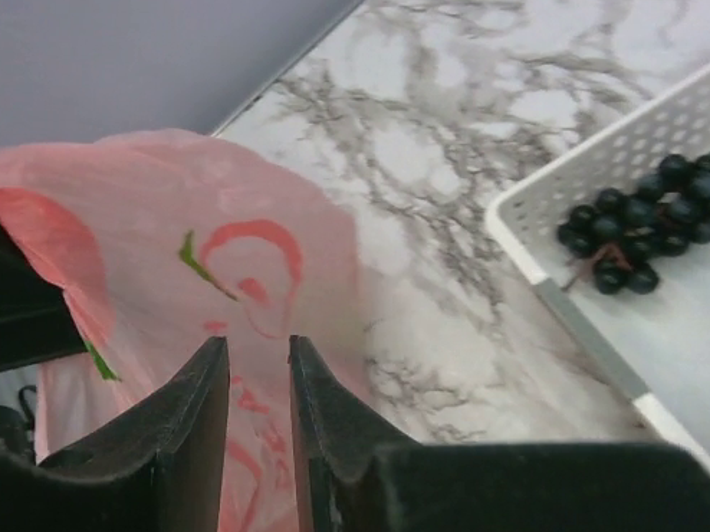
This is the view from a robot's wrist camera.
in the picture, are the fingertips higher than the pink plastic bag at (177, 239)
no

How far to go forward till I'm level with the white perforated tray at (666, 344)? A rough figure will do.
113 millimetres

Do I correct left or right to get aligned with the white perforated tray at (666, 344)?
right

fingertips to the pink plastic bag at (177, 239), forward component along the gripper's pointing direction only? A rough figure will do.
104 millimetres

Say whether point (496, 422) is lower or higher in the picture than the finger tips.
lower

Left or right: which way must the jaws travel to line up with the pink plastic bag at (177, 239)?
left

